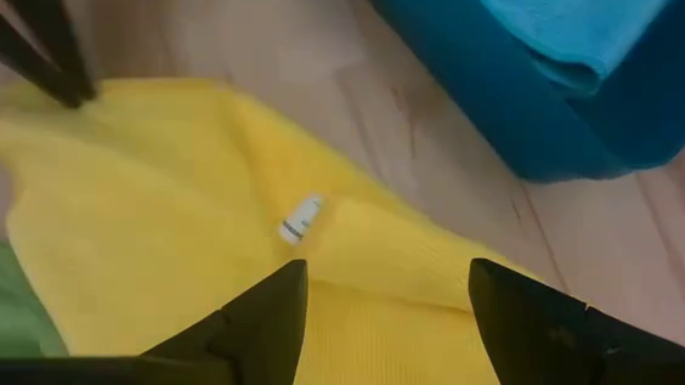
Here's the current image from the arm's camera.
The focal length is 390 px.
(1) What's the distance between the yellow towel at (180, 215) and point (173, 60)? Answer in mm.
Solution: Just about 82 mm.
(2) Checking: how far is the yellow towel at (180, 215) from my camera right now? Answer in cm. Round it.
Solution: 18 cm from the camera.
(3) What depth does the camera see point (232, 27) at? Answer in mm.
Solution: I'd estimate 208 mm.
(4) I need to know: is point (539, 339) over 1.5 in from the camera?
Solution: yes
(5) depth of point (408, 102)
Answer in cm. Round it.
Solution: 20 cm or so.
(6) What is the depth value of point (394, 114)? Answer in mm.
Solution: Maybe 201 mm.
